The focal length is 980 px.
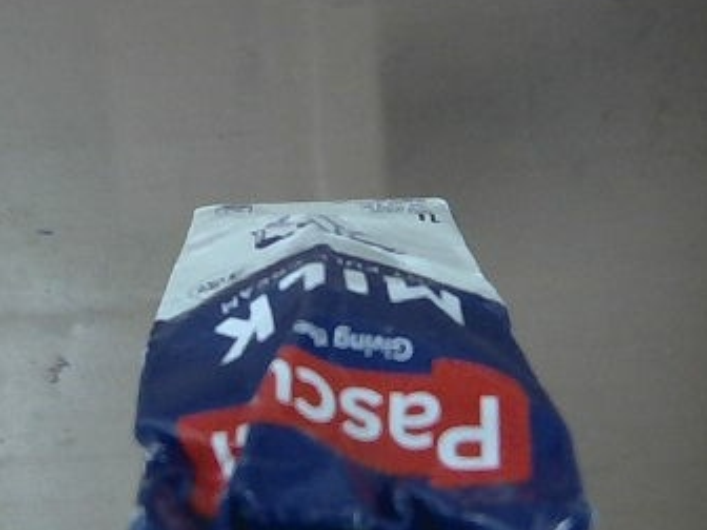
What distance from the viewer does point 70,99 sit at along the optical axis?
15.69 inches

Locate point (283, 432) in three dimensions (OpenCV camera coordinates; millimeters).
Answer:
(-9, 22, 130)

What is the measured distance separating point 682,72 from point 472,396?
1.033ft

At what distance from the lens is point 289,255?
183 mm

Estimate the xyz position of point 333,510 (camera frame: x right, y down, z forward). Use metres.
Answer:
(-0.003, 0.030, 0.120)

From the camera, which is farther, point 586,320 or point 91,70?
point 586,320

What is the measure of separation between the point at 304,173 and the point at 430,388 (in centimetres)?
28.0

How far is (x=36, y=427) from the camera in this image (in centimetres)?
42.9

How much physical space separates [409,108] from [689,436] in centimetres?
19.1

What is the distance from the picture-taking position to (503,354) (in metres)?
0.149

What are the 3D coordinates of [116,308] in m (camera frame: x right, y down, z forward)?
(-0.103, 0.019, 0.420)

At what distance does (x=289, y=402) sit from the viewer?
0.135 meters

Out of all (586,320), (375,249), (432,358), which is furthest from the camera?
(586,320)

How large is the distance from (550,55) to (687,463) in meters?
0.191

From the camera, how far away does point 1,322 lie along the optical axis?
1.371 ft

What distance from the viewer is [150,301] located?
42.0 cm

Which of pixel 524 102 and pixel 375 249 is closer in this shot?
pixel 375 249

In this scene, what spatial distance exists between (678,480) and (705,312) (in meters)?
0.077

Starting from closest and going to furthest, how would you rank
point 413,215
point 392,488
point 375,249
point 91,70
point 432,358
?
point 392,488 < point 432,358 < point 375,249 < point 413,215 < point 91,70

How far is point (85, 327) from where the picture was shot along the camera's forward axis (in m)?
0.420

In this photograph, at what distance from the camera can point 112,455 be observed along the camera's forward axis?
0.434m

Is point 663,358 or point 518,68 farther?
point 663,358

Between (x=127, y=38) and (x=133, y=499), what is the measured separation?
20.5 cm
